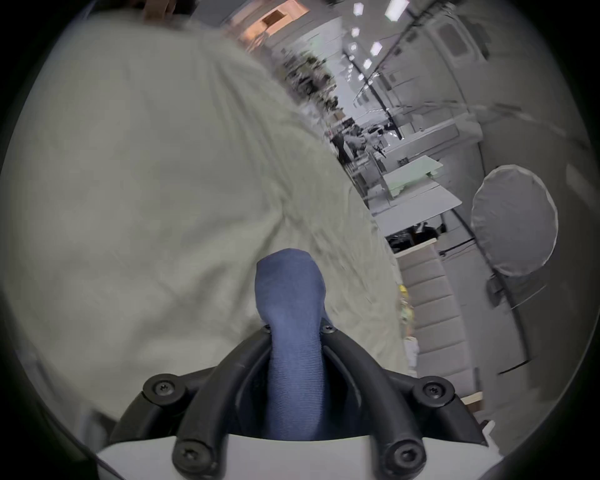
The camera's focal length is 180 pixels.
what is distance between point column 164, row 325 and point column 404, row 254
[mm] Roughly 1518 mm.
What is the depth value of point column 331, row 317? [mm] I'd estimate 301 mm.
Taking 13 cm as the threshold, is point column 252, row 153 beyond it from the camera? Yes.
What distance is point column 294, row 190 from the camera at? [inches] 14.5 in or so.
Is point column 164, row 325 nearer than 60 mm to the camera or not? No.
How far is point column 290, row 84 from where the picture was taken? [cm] Looks like 383.8 cm.
